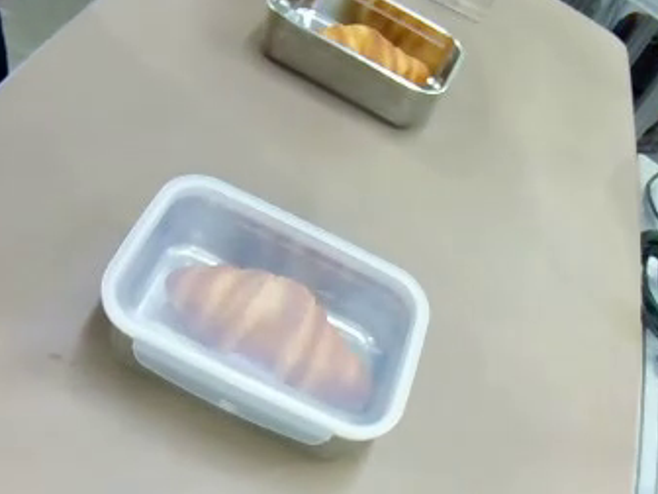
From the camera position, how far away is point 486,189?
0.671 meters

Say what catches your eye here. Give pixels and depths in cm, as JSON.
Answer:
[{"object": "croissant", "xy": [261, 324], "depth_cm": 43.6}]

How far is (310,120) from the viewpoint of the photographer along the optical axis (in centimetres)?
63.8

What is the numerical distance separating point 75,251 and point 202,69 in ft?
0.788

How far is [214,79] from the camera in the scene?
629 millimetres

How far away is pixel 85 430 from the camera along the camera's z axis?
0.393 metres

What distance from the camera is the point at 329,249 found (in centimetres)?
46.8

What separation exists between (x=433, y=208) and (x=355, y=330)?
0.585ft

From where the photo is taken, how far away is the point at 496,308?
577 mm

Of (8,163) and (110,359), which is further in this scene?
(8,163)

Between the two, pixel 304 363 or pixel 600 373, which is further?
pixel 600 373

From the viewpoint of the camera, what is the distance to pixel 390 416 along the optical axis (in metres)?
0.409

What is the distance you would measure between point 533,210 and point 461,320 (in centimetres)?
18.4

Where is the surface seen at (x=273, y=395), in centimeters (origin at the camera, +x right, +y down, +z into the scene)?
(-3.1, 8.2, 39.0)

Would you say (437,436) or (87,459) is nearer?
(87,459)

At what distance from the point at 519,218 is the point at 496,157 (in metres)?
0.078

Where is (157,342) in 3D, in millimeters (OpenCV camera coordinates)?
(-94, 52, 381)

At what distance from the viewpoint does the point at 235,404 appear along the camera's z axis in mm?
415
